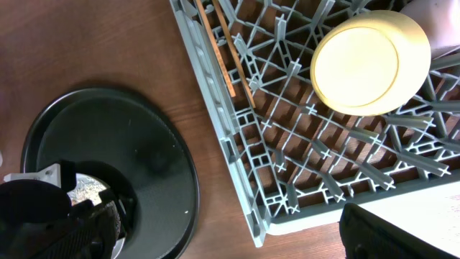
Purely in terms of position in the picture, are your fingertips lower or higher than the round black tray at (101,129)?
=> Lower.
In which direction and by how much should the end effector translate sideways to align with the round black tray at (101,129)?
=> Left by 23.2 cm.
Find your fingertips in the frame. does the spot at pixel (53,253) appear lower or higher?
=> Lower.
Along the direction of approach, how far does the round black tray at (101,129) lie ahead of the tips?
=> About 31.1 cm.
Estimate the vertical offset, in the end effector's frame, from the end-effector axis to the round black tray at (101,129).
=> Down by 10.4 cm.
